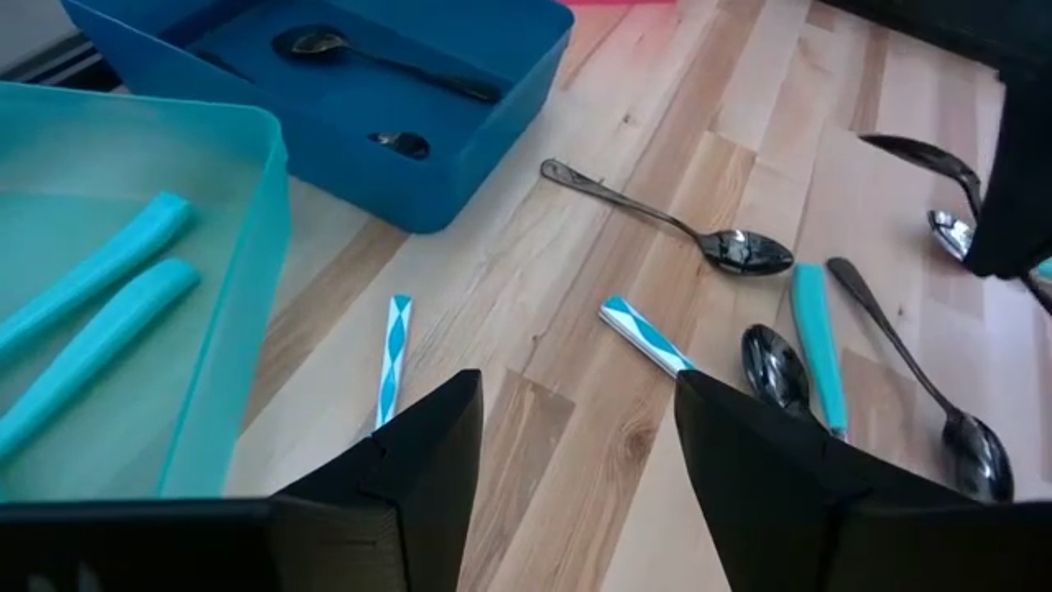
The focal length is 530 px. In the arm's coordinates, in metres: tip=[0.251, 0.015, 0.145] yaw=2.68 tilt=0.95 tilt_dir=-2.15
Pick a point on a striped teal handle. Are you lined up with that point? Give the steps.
Striped teal handle: at (618, 313)
Where the gripper would land if lowered vertically: (496, 535)
Offset right in the image ≈ 0.062 m
Offset up in the image ≈ 0.117 m
Image right, in the arm's axes = (cos(yaw), sin(yaw)) = (cos(2.68), sin(2.68)) = (-0.895, 0.445)
Image up, in the arm's axes = (-sin(yaw), cos(yaw)) = (-0.445, -0.895)
Move = offset right · image right + offset up · image up = 0.062 · (-0.895, 0.445) + 0.117 · (-0.445, -0.895) = (-0.108, -0.077) m
Target = tip + move = (0.251, 0.015) + (-0.108, -0.077) = (0.143, -0.062) m
Length of the move = √((-0.108)² + (-0.077)²) = 0.133 m
Lined up (within 0.02 m)? 0.133 ≥ 0.02, so no
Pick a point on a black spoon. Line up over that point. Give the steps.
Black spoon: at (313, 41)
Where the gripper would land if lowered vertically: (496, 535)
Offset right in the image ≈ -0.149 m
Offset up in the image ≈ 0.325 m
Image right, in the arm's axes = (cos(yaw), sin(yaw)) = (cos(2.68), sin(2.68)) = (-0.895, 0.445)
Image up, in the arm's axes = (-sin(yaw), cos(yaw)) = (-0.445, -0.895)
Move = offset right · image right + offset up · image up = -0.149 · (-0.895, 0.445) + 0.325 · (-0.445, -0.895) = (-0.011, -0.357) m
Target = tip + move = (0.251, 0.015) + (-0.011, -0.357) = (0.240, -0.342) m
Length of the move = √((-0.011)² + (-0.357)²) = 0.357 m
Lined up before moving (within 0.02 m)? 0.357 ≥ 0.02, so no
